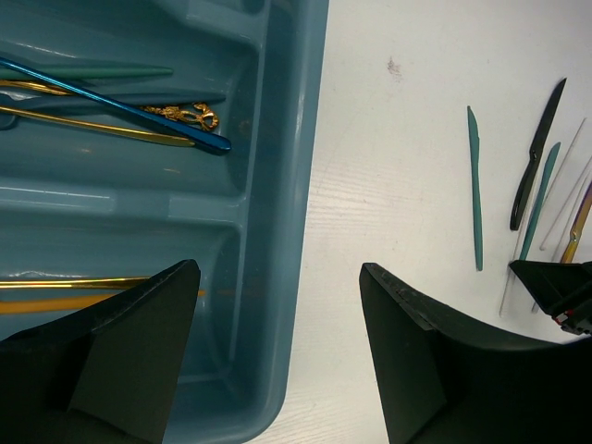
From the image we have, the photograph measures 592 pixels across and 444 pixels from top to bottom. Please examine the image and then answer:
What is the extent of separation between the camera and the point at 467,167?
0.403 meters

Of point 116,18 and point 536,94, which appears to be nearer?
point 116,18

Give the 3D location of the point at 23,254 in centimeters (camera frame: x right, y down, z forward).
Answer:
(-16.8, 1.7, 22.4)

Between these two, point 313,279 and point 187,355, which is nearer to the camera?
point 187,355

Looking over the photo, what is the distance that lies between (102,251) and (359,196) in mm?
221

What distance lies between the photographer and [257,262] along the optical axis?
22.6cm

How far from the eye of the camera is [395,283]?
11.5cm

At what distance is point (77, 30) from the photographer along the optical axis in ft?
0.715

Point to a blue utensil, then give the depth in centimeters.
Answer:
(112, 103), 22.9 centimeters

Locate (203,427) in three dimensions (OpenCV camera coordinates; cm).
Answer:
(-4.9, 11.2, 20.0)

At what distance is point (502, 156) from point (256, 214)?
346 mm

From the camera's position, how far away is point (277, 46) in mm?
221

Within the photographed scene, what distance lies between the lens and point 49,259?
0.756 ft

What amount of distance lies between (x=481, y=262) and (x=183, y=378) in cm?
35.1

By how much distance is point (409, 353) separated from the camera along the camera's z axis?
89 millimetres

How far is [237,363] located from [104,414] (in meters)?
0.170

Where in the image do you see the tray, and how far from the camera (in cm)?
(296, 185), 21.2 cm

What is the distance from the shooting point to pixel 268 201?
0.221m

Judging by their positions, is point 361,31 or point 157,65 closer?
point 157,65
